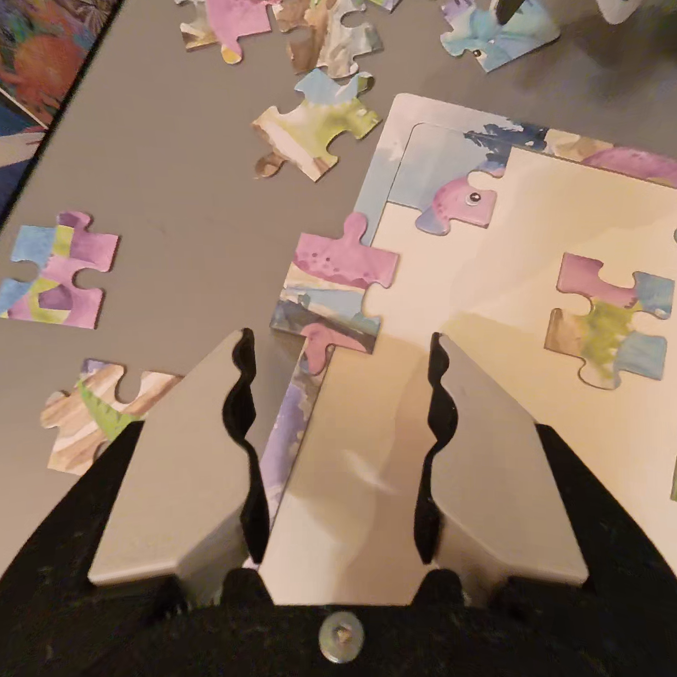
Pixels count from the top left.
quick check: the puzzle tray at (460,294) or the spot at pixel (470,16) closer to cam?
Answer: The puzzle tray at (460,294)
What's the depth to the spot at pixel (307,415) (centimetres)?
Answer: 15.6 cm
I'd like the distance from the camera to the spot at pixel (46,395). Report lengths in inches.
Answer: 6.5 in
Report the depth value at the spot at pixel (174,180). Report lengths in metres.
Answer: 0.194 m
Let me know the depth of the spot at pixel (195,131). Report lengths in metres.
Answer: 0.201 m
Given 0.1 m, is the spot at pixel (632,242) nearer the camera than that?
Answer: Nope
